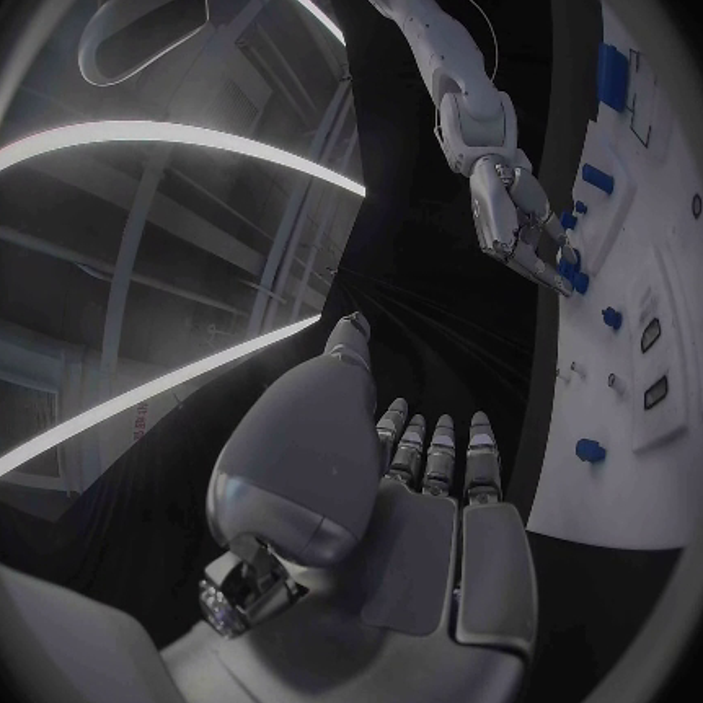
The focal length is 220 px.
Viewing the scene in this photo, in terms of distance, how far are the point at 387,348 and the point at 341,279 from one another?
0.547m

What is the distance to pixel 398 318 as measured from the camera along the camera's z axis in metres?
1.166

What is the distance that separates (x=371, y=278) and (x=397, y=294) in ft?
0.690

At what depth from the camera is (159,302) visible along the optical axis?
1756 mm

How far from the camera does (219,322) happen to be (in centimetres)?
216.4

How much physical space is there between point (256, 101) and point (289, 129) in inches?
18.72

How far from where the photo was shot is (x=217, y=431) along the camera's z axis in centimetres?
81.3

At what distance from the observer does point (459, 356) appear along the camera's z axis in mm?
966

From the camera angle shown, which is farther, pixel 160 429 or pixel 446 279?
pixel 446 279

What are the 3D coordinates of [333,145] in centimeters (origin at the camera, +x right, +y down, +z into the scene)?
(-20.8, -209.0, 237.7)

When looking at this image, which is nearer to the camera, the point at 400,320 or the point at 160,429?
the point at 160,429

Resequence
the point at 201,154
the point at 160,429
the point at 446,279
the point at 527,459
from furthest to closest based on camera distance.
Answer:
the point at 201,154, the point at 446,279, the point at 160,429, the point at 527,459

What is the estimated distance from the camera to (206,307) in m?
2.033

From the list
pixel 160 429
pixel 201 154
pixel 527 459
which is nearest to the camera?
pixel 527 459

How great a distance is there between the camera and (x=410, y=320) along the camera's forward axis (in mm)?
1133

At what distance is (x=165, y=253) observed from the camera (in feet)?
5.073

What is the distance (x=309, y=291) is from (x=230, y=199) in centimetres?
118.4

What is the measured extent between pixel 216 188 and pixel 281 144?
854 millimetres

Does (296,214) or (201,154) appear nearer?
(201,154)

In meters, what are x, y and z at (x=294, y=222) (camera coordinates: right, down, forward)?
(-0.620, -1.133, 2.248)

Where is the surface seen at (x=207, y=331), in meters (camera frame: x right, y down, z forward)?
(-1.503, -0.158, 2.052)

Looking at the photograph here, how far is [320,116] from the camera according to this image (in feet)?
7.239

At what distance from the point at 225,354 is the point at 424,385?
139.6 centimetres
